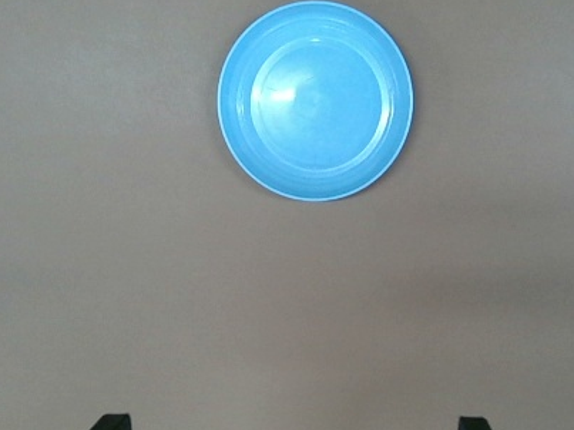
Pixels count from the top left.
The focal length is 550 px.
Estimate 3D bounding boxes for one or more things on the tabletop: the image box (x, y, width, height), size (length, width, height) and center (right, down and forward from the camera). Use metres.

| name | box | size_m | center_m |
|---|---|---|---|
| blue plate | [218, 1, 195, 200] | [0.195, 0.194, 0.021] | [0.030, -0.115, 0.581] |

